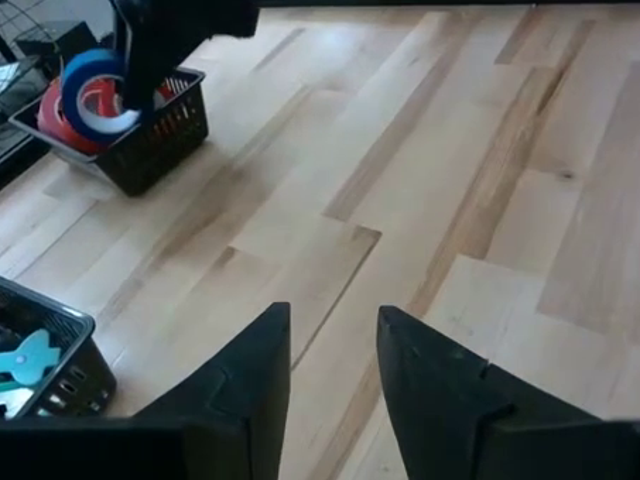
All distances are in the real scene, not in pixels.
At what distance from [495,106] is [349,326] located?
19.4 centimetres

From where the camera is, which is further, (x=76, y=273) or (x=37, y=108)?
(x=37, y=108)

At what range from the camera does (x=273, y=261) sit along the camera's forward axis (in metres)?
0.27

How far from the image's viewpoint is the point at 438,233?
0.847ft

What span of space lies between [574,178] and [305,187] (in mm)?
159

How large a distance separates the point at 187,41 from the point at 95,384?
0.21 metres

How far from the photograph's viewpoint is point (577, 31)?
0.36 metres

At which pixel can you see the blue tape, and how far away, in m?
(96,91), 0.362 m

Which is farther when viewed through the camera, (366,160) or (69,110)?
(69,110)

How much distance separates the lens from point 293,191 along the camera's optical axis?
0.31m

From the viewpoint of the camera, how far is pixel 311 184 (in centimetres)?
31.2

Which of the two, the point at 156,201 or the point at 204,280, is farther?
the point at 156,201

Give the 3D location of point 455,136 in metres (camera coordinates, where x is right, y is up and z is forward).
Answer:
(0.090, 0.069, 0.310)

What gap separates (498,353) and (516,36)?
0.930 ft

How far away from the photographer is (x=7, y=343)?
0.27 m

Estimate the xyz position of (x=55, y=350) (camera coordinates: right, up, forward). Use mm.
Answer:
(-140, -59, 232)

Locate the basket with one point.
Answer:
(154, 139)

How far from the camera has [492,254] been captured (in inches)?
9.48

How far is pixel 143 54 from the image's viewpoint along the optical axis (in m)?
0.29
